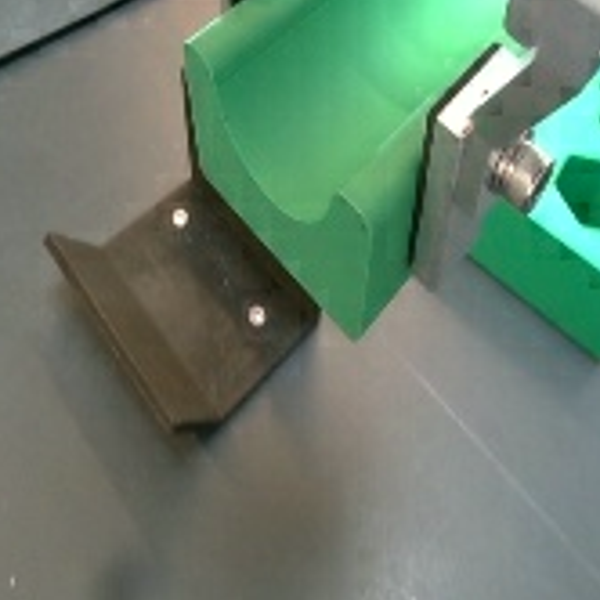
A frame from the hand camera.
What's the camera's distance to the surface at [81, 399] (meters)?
0.316

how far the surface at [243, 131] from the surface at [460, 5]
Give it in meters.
0.074

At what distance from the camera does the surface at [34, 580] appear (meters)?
0.275

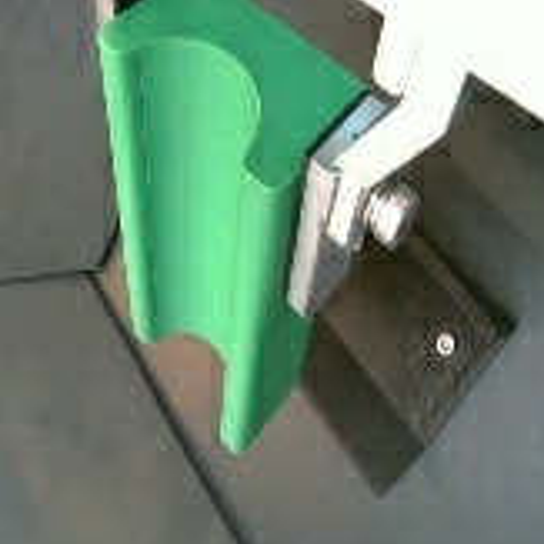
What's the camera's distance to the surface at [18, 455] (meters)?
0.420

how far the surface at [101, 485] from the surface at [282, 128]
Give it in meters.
0.364

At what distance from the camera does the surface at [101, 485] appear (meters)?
0.415

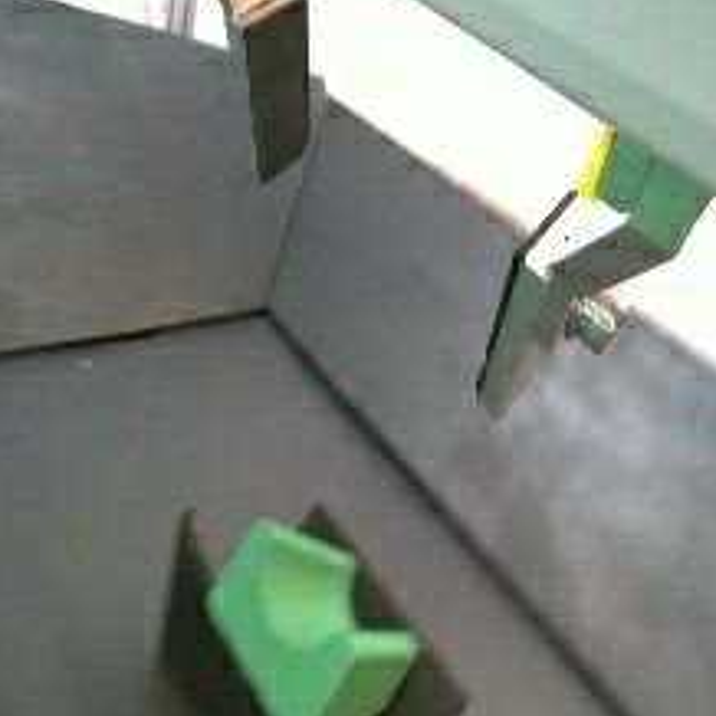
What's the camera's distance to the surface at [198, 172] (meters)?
0.478

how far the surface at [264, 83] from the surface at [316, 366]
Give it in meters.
0.348

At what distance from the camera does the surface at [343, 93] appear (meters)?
0.683

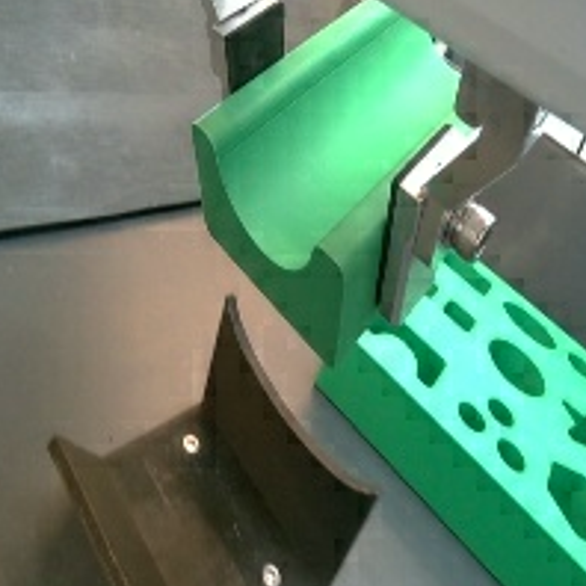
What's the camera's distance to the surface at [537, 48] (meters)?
0.065

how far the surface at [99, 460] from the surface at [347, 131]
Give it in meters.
0.195

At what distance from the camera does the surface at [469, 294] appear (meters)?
0.438

